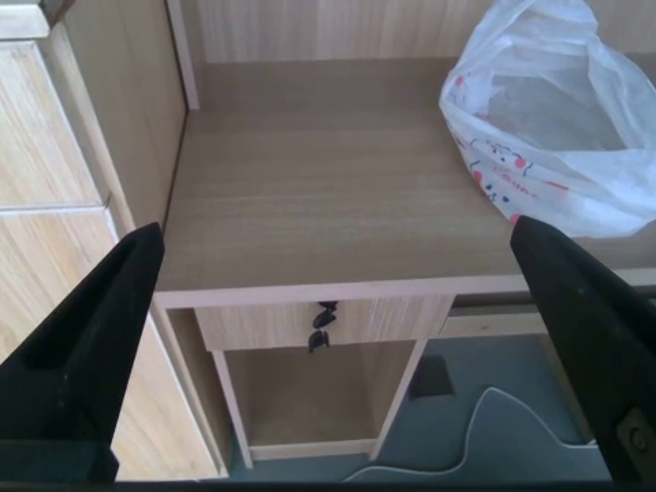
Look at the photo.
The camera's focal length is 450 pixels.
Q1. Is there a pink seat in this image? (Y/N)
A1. N

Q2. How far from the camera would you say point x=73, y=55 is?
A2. 284 mm

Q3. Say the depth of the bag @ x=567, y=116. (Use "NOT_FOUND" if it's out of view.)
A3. 641 mm

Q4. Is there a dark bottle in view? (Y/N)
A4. N

